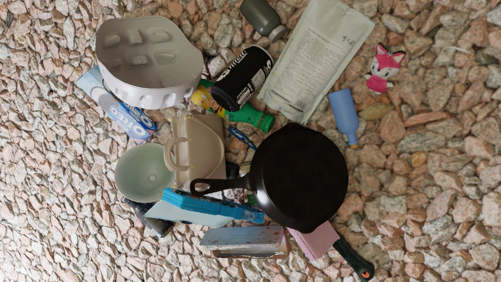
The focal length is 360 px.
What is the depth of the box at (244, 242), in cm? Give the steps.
Opposite edges: (199, 242), (289, 242)
Real size ≈ 23.1 cm
Size in pixels = 289 - 199 = 90 px
Distance = focal length × real size / size in pixels = 360 × 23.1 / 90 = 92.4 cm
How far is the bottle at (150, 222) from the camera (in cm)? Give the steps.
Opposite edges: (124, 197), (166, 234)
Real size ≈ 16.0 cm
Size in pixels = √((166 - 124)² + (234 - 197)²) = 56 px
Distance = focal length × real size / size in pixels = 360 × 16.0 / 56 = 102.9 cm
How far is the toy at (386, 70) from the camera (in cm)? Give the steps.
Opposite edges: (386, 48), (371, 91)
Real size ≈ 9.5 cm
Size in pixels = √((386 - 371)² + (91 - 48)²) = 46 px
Distance = focal length × real size / size in pixels = 360 × 9.5 / 46 = 74.3 cm
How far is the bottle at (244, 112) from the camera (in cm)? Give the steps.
Opposite edges: (196, 88), (272, 127)
Real size ≈ 20.6 cm
Size in pixels = √((272 - 196)² + (127 - 88)²) = 85 px
Distance = focal length × real size / size in pixels = 360 × 20.6 / 85 = 87.2 cm
